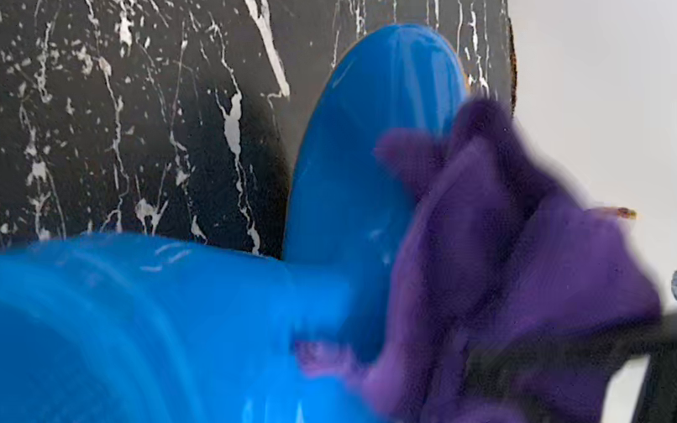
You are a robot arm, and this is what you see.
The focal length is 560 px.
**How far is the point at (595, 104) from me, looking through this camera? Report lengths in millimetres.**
600 mm

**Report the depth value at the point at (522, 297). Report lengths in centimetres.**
19.6 cm

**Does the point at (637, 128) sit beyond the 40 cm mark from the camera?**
yes

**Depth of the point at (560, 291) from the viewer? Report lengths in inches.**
7.7 in

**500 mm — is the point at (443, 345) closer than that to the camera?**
yes

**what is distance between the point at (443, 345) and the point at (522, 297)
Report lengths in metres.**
0.030 m

